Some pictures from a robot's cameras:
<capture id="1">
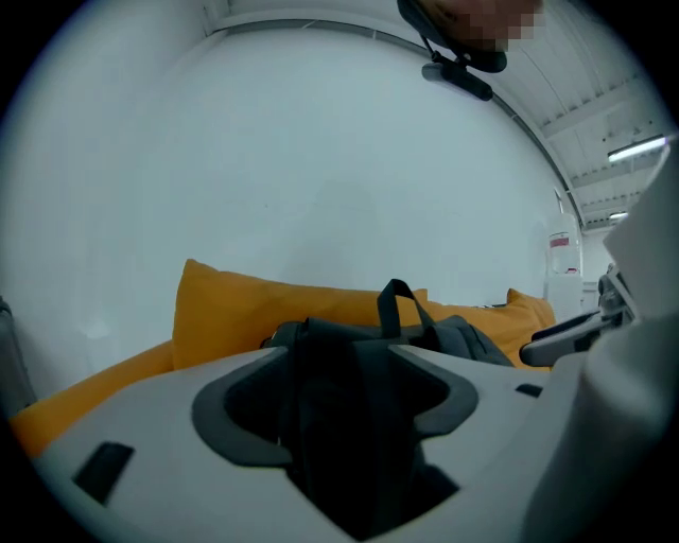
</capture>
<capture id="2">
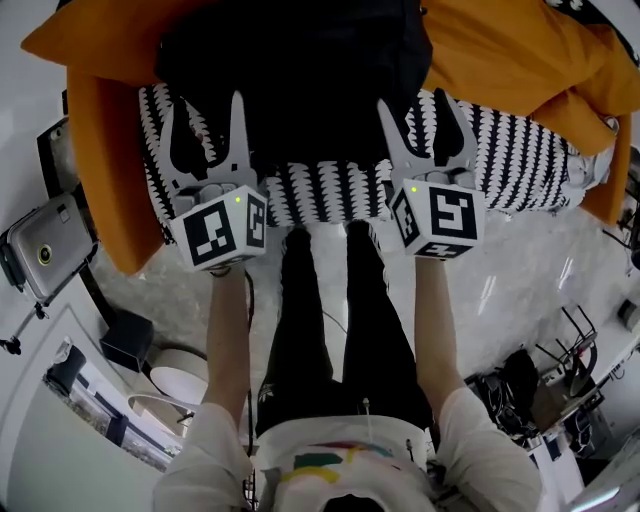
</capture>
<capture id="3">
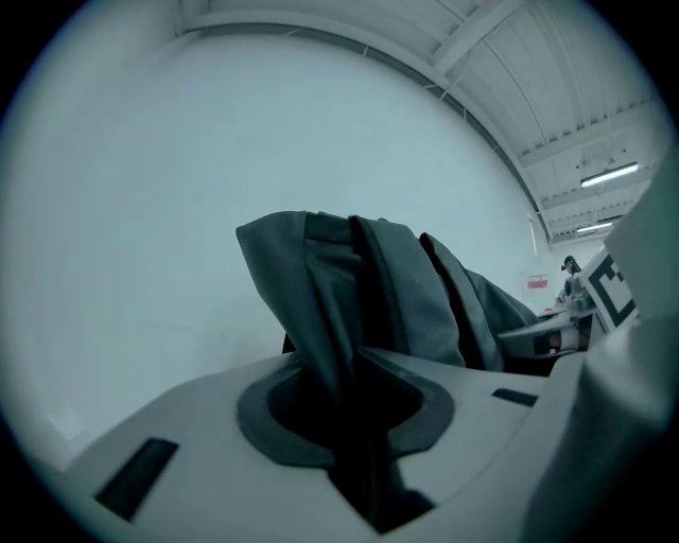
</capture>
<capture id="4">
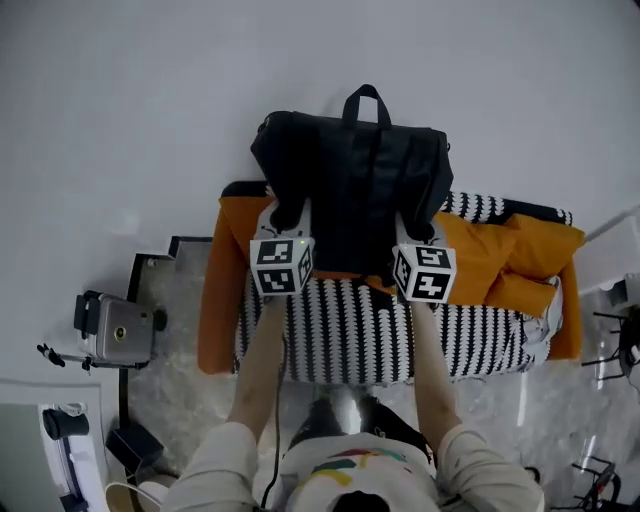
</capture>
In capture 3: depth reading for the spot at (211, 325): 10.7 inches
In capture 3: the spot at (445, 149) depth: 27.0 inches
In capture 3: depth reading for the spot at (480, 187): 30.7 inches
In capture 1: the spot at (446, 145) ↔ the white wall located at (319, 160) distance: 24.9 inches
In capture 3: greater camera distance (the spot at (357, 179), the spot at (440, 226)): the spot at (440, 226)
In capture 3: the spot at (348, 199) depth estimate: 16.5 inches
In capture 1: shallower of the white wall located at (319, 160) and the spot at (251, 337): the spot at (251, 337)
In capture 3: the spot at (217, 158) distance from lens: 12.0 inches
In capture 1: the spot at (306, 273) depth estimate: 17.2 inches
